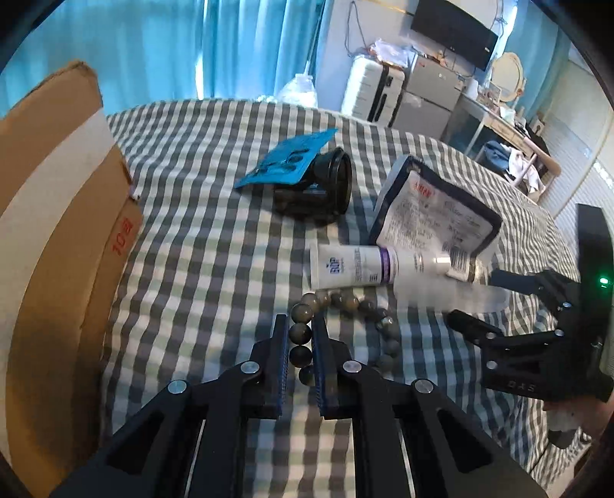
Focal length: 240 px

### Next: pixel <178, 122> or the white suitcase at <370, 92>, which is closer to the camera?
pixel <178, 122>

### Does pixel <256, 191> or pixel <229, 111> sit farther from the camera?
pixel <229, 111>

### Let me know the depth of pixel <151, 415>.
0.051 m

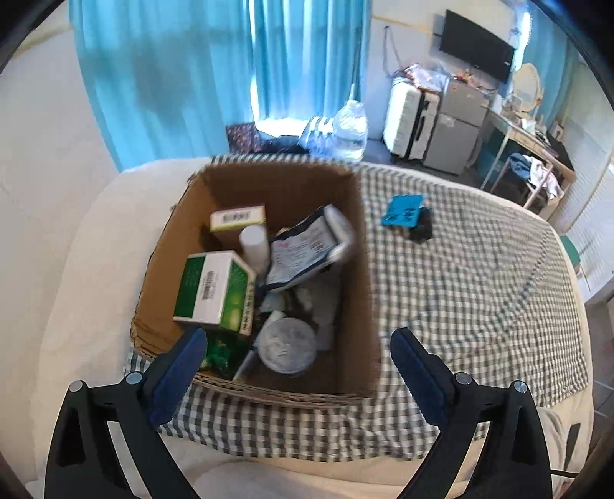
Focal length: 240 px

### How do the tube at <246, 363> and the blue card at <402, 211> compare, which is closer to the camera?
the tube

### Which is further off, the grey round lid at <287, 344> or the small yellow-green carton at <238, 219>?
the small yellow-green carton

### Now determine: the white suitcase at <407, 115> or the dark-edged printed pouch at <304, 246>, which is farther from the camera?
the white suitcase

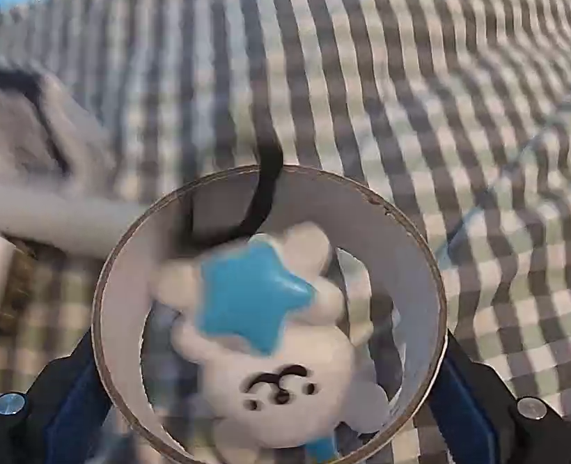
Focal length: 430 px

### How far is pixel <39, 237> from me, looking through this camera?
0.154 m

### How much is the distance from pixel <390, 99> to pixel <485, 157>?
0.054 m

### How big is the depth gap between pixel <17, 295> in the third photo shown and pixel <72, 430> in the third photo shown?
0.074 m

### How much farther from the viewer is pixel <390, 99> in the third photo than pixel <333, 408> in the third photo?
0.095 m

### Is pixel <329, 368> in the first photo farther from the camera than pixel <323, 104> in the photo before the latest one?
no

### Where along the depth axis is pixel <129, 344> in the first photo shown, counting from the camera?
0.118 m

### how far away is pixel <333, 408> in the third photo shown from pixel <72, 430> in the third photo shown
0.063 m

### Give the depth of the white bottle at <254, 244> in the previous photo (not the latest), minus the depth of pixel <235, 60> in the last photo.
0.087 m

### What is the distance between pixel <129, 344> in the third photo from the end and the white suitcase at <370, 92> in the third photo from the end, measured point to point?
1.565 m

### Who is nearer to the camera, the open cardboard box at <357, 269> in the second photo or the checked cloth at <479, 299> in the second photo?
the open cardboard box

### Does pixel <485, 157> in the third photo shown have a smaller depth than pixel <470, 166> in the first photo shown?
yes

